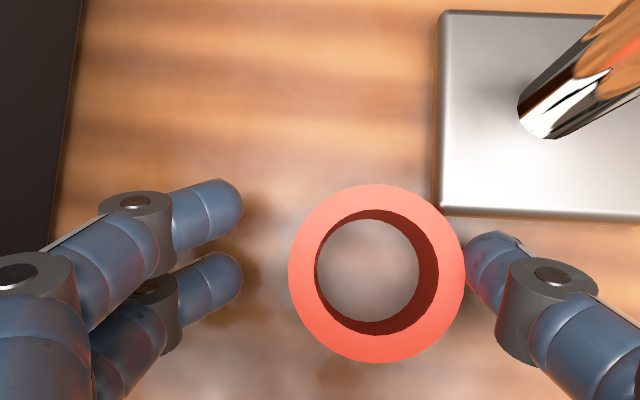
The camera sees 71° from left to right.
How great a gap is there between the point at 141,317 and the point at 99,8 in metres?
0.123

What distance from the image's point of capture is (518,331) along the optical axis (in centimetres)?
9.9

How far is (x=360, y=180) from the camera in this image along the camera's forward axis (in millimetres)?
153

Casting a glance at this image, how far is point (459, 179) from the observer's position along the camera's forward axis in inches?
5.51

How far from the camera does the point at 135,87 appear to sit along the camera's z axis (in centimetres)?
16.0

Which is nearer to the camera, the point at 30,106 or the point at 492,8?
the point at 30,106

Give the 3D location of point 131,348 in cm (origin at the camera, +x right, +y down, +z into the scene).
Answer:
(-4.1, 3.2, 9.6)

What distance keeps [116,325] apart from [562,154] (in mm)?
134

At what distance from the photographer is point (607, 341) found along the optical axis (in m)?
0.082

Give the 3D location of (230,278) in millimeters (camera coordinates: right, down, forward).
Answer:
(-25, 22, 125)

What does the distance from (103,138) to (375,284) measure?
10.8 cm

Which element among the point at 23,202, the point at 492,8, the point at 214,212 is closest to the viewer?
the point at 214,212

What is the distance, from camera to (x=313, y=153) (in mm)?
155

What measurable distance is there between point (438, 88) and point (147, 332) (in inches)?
4.41

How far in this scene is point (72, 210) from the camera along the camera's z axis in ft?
0.507

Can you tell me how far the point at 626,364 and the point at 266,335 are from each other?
0.100m

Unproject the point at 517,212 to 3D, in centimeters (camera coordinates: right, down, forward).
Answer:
(6.1, 0.4, 13.9)

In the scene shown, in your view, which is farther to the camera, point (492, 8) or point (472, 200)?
point (492, 8)

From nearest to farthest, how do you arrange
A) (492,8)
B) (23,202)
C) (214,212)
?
(214,212) < (23,202) < (492,8)

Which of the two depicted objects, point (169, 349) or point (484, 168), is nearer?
point (169, 349)

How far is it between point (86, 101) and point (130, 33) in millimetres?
29

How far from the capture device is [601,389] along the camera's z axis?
0.079m

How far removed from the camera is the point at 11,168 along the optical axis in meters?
0.129
